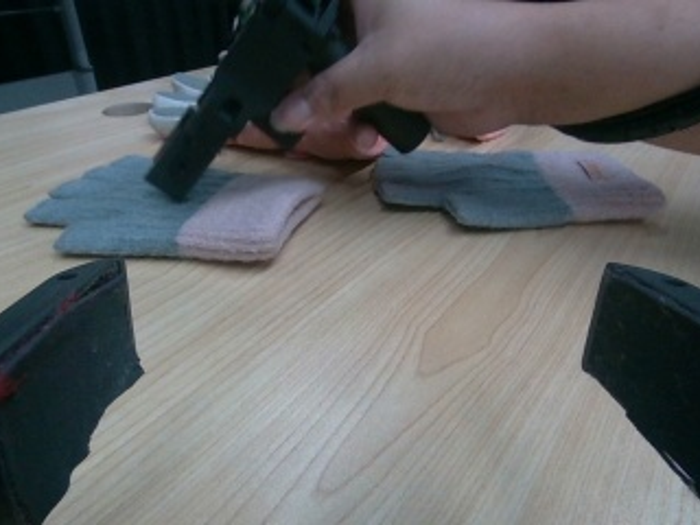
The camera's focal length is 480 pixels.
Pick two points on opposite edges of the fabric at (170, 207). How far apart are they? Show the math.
Real span ≈ 15.7 cm
Edge pixels: (43, 203), (309, 213)
Apparent span = sqrt((309 - 43)^2 + (213 - 203)^2) = 266 px
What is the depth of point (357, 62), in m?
0.225
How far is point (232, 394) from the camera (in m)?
0.167
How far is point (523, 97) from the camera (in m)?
0.228
